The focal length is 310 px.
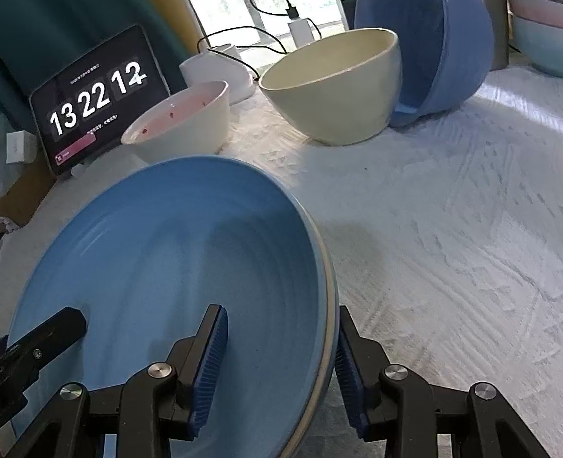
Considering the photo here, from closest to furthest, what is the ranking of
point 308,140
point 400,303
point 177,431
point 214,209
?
point 177,431, point 400,303, point 214,209, point 308,140

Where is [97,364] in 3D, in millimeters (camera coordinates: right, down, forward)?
(-100, 74, 135)

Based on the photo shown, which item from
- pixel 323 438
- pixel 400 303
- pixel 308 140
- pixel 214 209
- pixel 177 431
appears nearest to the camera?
pixel 177 431

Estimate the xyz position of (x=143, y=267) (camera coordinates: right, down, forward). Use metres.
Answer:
(-0.081, 0.023, 0.168)

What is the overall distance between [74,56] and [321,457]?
2.045 feet

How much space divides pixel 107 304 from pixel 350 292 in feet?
0.456

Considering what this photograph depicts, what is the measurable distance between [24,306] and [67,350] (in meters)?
0.046

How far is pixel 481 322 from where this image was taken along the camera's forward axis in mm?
112

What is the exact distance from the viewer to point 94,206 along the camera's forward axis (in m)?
0.183

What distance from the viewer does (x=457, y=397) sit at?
0.222ft

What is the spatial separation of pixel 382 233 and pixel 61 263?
0.209 metres

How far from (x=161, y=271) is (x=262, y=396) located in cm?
9.5

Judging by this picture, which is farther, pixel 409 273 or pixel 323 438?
pixel 409 273

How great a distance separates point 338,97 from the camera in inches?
7.34

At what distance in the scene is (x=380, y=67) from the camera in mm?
173

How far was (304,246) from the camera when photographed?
11.8cm

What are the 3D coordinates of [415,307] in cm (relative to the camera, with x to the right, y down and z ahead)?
(6.2, 3.6, 13.0)

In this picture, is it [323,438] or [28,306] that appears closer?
[323,438]

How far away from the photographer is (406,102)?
226 millimetres

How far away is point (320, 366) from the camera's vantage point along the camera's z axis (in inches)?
3.16

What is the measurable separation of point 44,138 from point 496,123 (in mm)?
617

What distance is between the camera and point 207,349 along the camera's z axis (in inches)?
3.50

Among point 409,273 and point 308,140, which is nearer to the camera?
point 409,273
